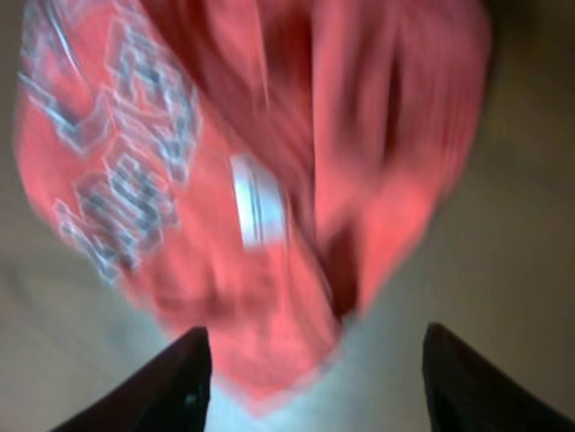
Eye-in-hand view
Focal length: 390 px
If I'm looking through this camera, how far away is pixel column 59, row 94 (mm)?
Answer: approximately 225 mm
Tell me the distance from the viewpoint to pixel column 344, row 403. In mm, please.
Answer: approximately 254 mm
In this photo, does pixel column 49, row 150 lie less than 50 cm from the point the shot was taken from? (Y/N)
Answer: Y
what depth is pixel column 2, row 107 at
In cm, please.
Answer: approximately 27 cm
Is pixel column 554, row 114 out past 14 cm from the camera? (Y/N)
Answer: Y
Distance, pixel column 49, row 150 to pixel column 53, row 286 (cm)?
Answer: approximately 11 cm
